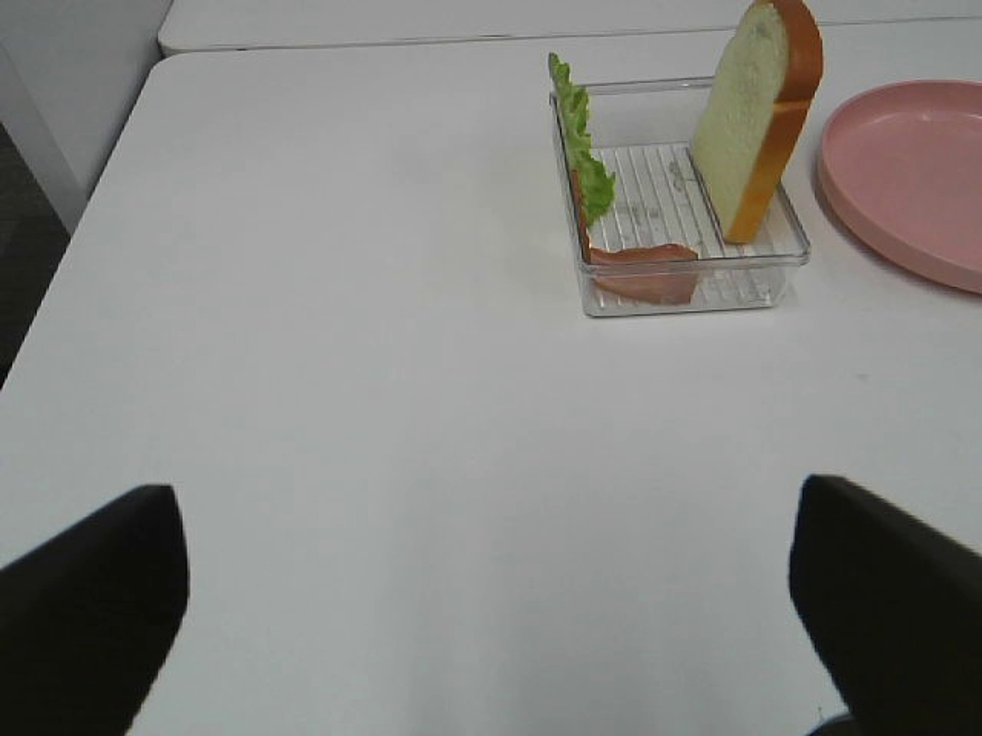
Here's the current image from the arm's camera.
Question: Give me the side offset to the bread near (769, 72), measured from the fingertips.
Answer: right: 17.0 centimetres

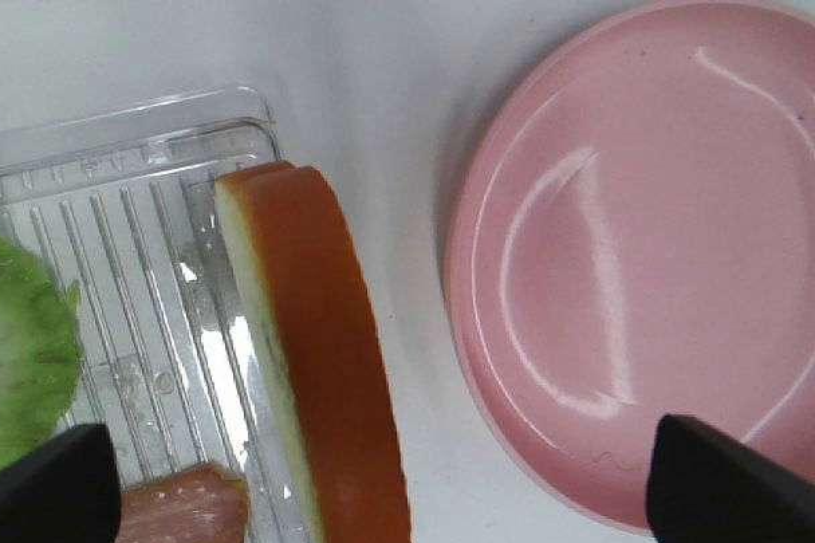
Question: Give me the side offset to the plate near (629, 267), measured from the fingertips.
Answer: right: 10.5 centimetres

